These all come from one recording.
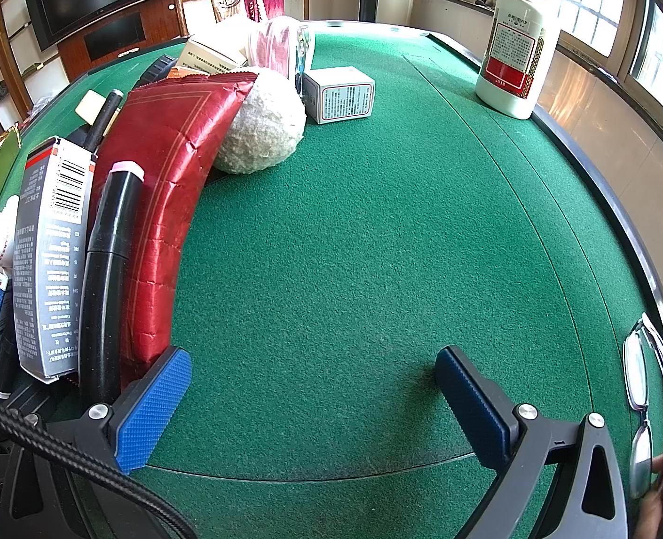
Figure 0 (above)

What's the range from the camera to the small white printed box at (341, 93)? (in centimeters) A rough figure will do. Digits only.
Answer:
17
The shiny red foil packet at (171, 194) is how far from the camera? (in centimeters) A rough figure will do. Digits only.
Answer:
9
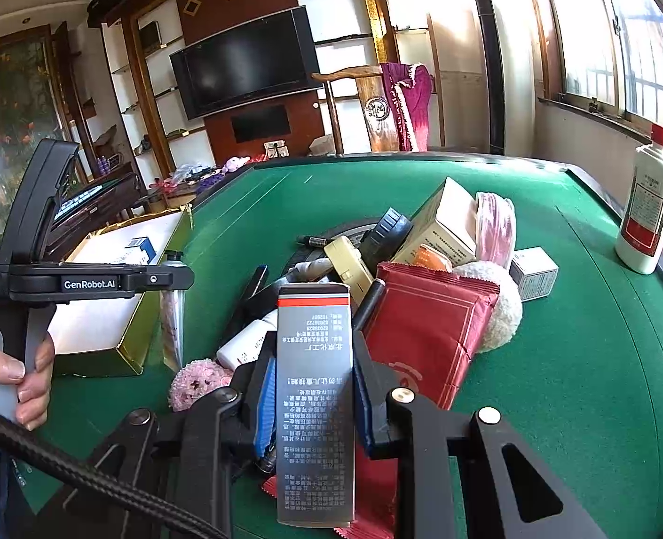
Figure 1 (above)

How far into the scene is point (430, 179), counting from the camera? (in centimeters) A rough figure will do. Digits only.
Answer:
48
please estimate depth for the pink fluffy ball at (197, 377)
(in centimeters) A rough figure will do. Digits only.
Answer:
17
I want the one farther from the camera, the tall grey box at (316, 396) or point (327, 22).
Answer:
point (327, 22)
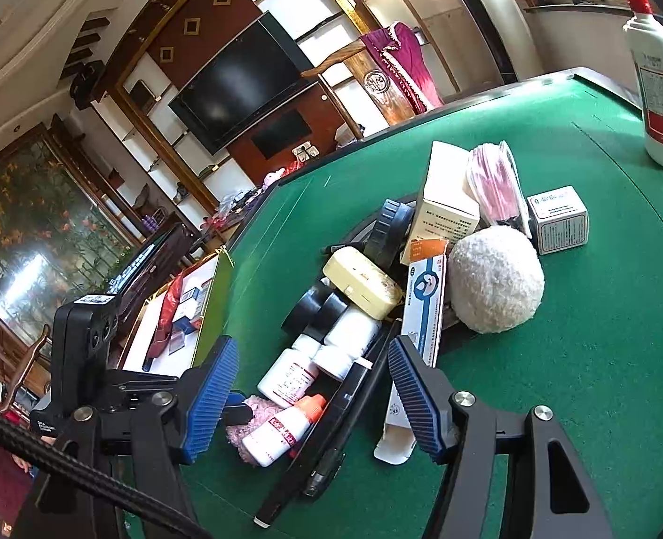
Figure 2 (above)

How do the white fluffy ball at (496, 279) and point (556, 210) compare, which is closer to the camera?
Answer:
white fluffy ball at (496, 279)
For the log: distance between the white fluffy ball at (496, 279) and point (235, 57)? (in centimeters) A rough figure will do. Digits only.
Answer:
229
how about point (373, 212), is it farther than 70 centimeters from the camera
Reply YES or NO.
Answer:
NO
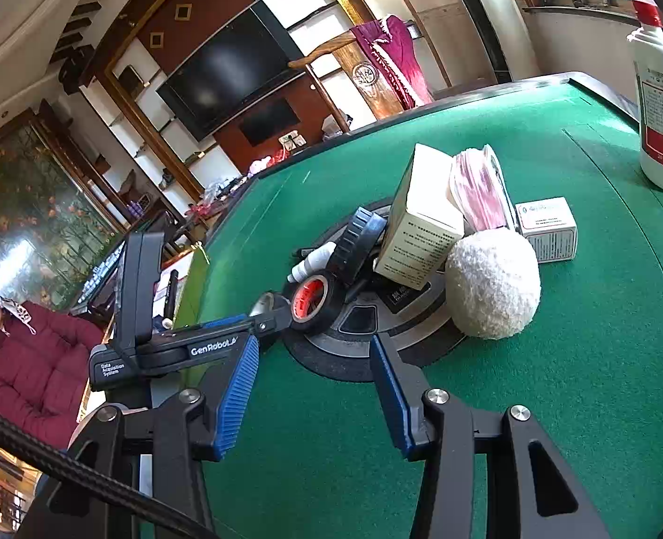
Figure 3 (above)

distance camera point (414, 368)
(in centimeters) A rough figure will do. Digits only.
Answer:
9
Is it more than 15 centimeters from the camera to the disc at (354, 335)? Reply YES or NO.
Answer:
YES
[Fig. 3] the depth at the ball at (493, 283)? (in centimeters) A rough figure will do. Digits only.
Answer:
14
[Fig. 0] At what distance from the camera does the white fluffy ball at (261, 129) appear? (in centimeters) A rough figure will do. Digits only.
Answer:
12
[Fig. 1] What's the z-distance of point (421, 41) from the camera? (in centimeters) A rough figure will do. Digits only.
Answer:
145
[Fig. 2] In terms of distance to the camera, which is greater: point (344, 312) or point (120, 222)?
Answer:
point (120, 222)
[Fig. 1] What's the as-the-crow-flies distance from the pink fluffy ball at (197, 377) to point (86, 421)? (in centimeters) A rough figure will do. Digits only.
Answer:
15
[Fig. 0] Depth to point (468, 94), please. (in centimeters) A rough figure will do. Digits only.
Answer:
26
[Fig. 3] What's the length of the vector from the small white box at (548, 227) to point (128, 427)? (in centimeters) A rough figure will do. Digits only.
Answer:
24
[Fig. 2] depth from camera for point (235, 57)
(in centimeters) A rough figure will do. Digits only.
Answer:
163
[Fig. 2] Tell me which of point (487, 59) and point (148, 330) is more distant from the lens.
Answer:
point (487, 59)
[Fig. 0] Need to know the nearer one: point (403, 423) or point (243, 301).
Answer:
point (403, 423)
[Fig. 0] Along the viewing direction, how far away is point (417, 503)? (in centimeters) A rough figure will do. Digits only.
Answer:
8
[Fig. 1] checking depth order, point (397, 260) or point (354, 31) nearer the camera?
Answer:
point (397, 260)
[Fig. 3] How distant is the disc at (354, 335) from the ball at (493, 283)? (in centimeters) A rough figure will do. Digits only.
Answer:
13
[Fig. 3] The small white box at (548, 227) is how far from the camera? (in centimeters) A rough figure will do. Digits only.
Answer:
16
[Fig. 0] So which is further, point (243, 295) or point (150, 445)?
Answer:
point (243, 295)
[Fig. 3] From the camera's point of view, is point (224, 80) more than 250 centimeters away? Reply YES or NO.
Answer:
NO
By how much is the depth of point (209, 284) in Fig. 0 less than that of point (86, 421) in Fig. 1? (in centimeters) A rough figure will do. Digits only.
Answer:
5
